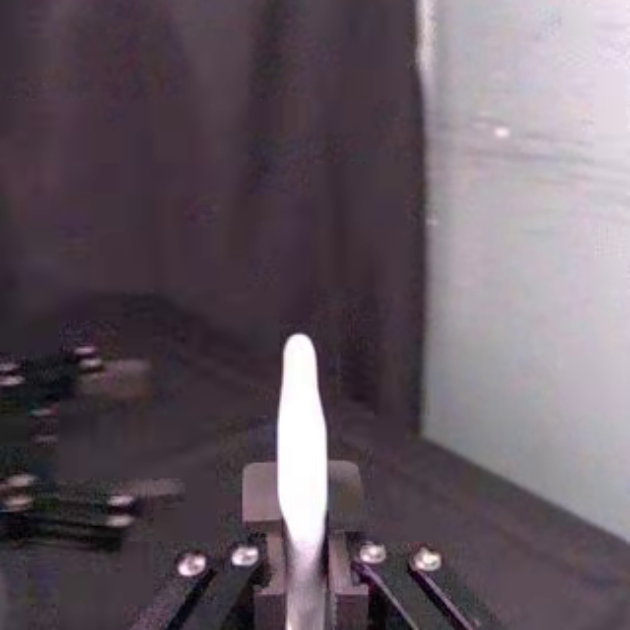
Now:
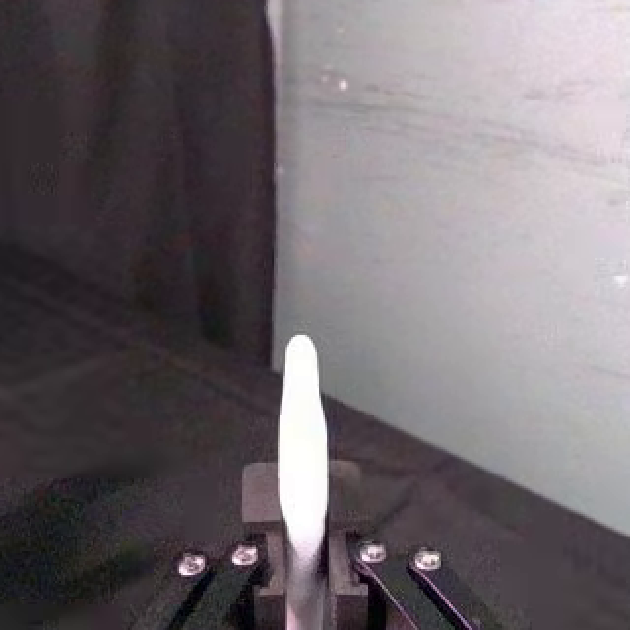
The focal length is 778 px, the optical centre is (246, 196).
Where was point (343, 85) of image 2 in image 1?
[501, 133]
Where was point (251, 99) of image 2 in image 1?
[401, 148]
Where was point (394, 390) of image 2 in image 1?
[562, 461]
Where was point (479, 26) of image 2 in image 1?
out of view
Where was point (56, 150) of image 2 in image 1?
[202, 202]
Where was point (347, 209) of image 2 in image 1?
[507, 263]
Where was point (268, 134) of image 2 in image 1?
[420, 184]
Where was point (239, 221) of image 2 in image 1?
[388, 274]
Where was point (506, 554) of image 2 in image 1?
out of view
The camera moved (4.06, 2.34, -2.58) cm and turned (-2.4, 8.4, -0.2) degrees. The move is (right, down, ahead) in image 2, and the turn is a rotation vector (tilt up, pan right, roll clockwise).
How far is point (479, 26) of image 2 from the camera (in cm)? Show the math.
Match in image 1: out of view, so can't triangulate
Depth by eye ≈ 76.4 cm
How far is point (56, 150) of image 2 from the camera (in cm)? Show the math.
Match in image 1: (202, 202)
Lens distortion: small
With the camera's turn undone = (202, 202) rotated by (2.4, -8.4, 0.2) degrees = (86, 169)
Shift in x = 86 - 56 = 30 px
Pixels from centre = 86 - 246 = -160 px
Depth = (focal length * move right - pixels from centre * move ahead) / shift = (778 * 4.06 - (-160) * (-2.58)) / 30 = (3158.68 - 412.8) / 30 = 2745.88 / 30 = 91.5 cm
